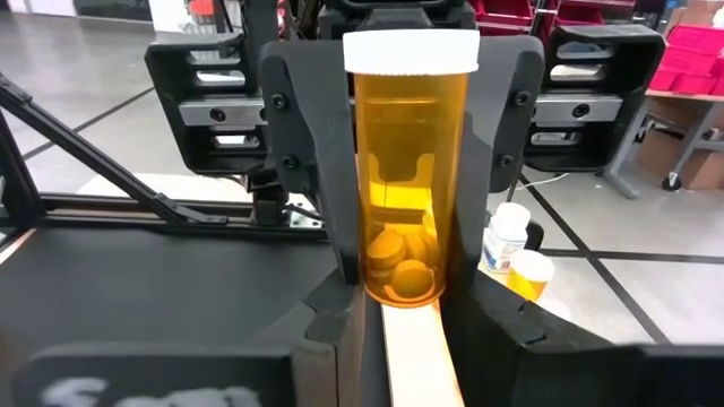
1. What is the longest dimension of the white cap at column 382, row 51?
1.0 inches
